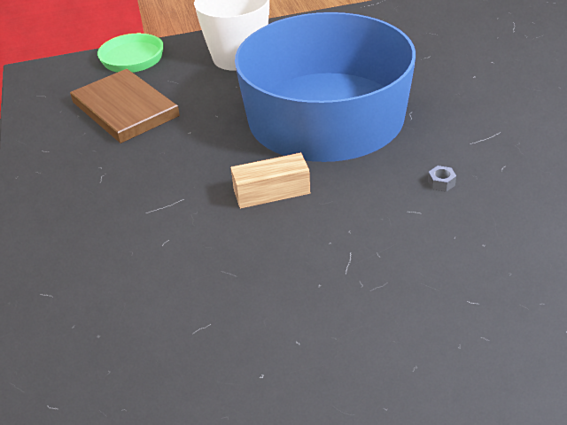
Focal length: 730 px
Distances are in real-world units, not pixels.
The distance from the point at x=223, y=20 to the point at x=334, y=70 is 0.099 m.
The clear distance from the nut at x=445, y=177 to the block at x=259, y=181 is 0.080 m.
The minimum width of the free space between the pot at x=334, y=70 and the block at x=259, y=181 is 0.015 m.
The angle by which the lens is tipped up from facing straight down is 49 degrees.
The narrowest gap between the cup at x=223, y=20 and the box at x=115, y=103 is 0.063 m.
